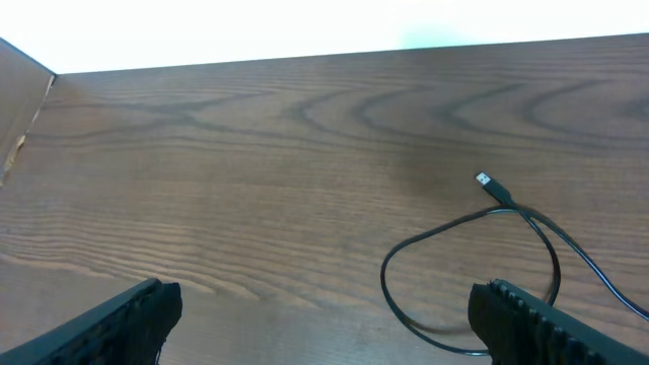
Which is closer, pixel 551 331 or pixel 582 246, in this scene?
pixel 551 331

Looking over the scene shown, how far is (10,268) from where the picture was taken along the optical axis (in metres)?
0.494

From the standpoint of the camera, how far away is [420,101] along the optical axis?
0.427 metres

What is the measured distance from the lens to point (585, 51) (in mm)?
397

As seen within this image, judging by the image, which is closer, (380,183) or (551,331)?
(551,331)

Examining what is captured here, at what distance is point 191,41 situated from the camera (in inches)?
19.76

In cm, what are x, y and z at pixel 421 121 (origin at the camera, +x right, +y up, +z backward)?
(12.0, 7.8, -41.7)

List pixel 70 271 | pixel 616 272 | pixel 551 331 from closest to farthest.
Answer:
pixel 551 331
pixel 616 272
pixel 70 271

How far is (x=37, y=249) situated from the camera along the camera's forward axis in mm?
495

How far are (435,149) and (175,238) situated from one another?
358 mm

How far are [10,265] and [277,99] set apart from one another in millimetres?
478

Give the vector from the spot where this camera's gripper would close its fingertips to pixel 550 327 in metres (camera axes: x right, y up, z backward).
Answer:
(0.047, 0.003, 0.027)

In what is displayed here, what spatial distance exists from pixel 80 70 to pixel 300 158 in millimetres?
501

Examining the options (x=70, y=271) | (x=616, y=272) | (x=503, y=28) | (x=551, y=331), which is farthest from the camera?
(x=70, y=271)

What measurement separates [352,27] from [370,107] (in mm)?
109

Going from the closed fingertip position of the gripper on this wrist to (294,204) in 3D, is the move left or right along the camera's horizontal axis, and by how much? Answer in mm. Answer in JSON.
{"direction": "left", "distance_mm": 40}

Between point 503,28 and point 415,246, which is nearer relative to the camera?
point 415,246

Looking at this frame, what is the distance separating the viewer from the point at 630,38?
0.389m

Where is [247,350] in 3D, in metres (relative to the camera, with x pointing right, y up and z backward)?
(-0.090, -0.190, -0.371)

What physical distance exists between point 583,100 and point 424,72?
186 mm

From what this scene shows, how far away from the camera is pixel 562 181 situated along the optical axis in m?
0.353

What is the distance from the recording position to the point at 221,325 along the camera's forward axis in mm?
388

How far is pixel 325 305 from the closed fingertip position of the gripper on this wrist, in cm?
29.2

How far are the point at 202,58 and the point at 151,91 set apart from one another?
0.349 feet

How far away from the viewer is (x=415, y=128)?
1.364 ft

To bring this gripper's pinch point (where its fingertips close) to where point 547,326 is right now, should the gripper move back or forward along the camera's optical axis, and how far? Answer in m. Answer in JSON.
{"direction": "back", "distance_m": 0.027}

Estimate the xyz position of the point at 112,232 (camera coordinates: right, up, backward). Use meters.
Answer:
(-0.311, -0.072, -0.473)
